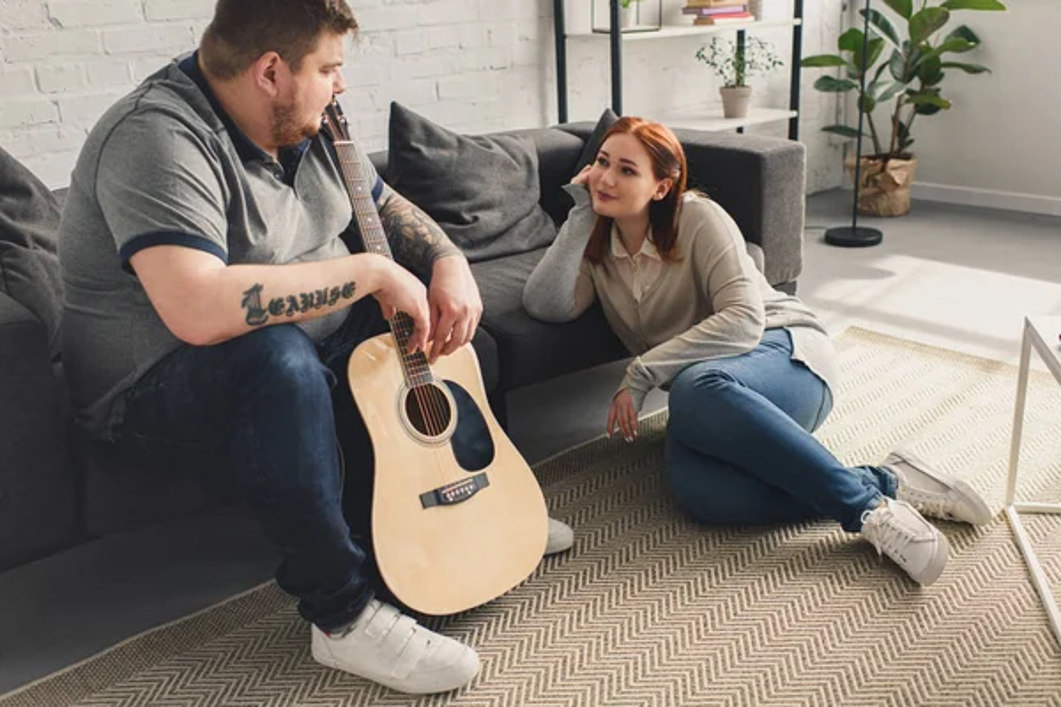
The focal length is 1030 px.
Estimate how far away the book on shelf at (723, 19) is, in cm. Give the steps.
Endpoints: (693, 21), (752, 15)
Real size ≈ 20.7 cm
Size in the image = √((752 - 693)² + (21 - 15)²) = 59 px
Depth = focal length × real size / size in the image = 1030 × 20.7 / 59 = 361.4 cm
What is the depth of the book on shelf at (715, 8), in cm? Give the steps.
Endpoints: (683, 7), (748, 7)
Real size ≈ 22.7 cm
Size in the image = 748 - 683 = 65 px
Depth = focal length × real size / size in the image = 1030 × 22.7 / 65 = 359.7 cm
